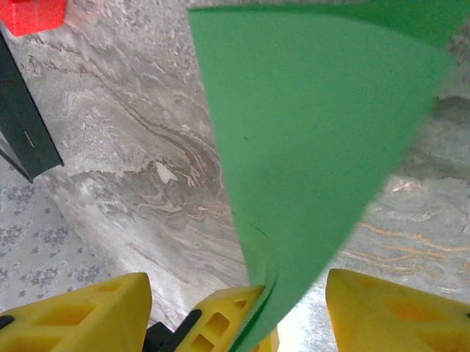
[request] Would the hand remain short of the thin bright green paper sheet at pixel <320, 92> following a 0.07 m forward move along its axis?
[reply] No
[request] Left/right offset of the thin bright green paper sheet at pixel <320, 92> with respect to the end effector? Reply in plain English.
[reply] Lining my fingers up with the thin bright green paper sheet at pixel <320, 92> takes a sideways move of 1.1 in to the right.
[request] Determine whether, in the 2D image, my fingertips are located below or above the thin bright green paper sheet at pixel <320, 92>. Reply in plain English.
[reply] In the 2D image, the fingertips are below the thin bright green paper sheet at pixel <320, 92>.
